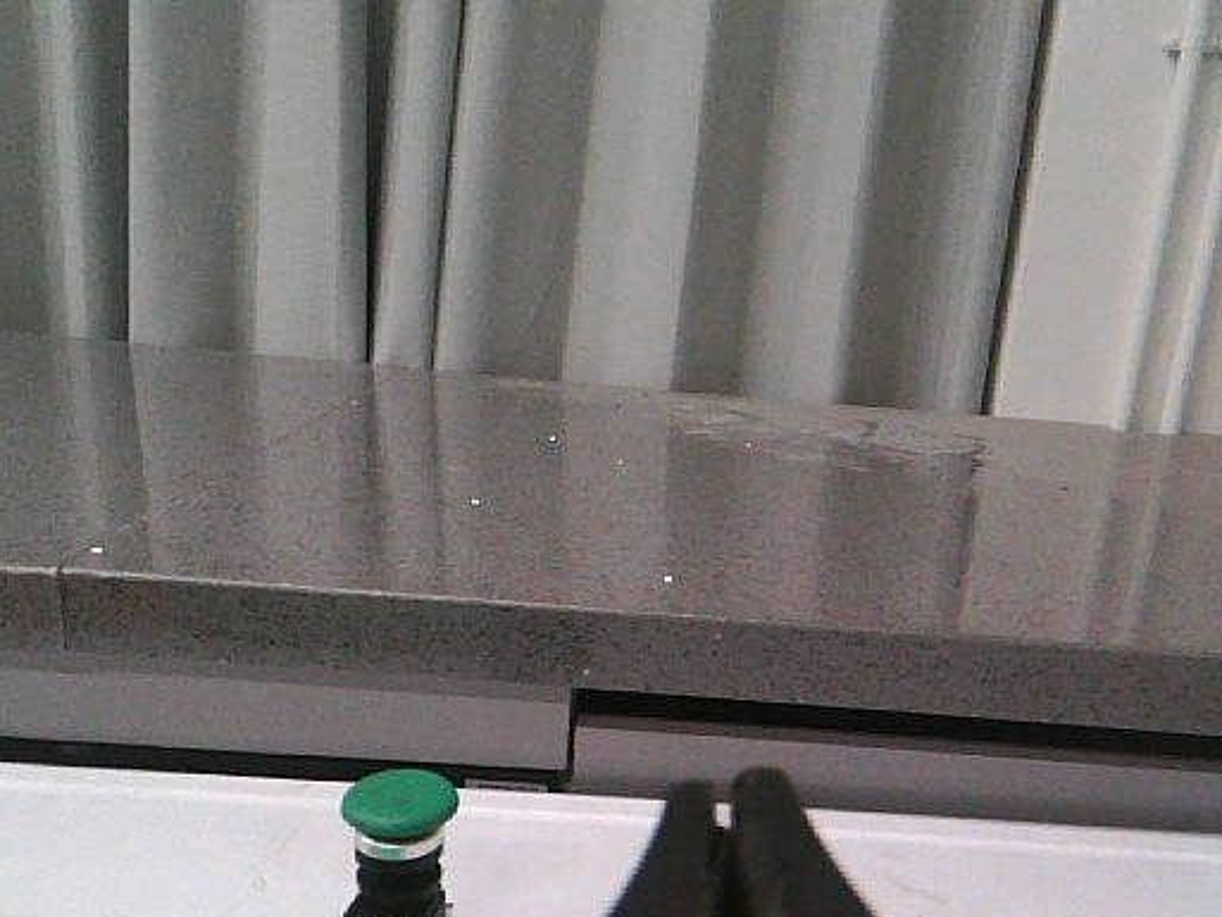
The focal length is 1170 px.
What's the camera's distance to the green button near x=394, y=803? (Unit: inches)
Maybe 16 inches.
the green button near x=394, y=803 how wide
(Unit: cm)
It's about 4 centimeters across.
